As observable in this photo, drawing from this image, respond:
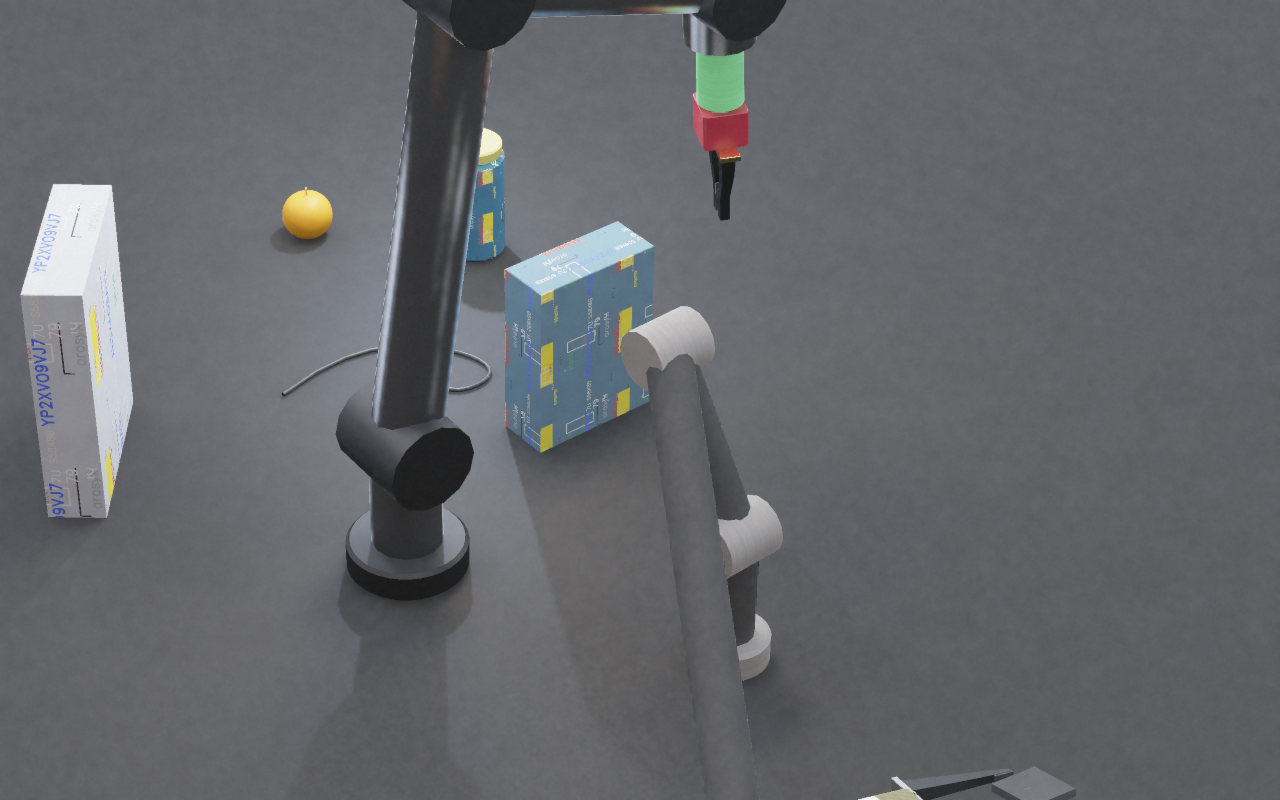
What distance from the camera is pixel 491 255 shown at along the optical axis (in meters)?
3.382

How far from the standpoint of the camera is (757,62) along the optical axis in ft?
12.428

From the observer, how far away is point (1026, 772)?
2.557 meters

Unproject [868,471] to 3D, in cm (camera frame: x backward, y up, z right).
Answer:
(-307.8, -7.7, 24.7)

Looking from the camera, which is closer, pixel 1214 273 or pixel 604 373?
pixel 604 373

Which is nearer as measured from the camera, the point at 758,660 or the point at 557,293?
the point at 758,660

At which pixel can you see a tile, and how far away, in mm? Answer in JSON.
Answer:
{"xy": [1033, 787], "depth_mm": 2531}

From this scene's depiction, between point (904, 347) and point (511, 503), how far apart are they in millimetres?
533

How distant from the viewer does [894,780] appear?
2.534 meters

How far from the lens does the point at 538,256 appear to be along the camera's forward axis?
3.025 m

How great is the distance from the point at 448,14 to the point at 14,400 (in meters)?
0.874

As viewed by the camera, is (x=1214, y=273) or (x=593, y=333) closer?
(x=593, y=333)

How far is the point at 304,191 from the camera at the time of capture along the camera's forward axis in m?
3.403

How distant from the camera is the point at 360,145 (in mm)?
3593

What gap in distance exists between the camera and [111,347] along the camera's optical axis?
9.822 feet

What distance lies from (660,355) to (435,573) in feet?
1.235

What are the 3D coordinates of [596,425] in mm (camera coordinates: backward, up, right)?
(-3129, -28, -48)

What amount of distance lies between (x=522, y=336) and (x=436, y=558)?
280 mm
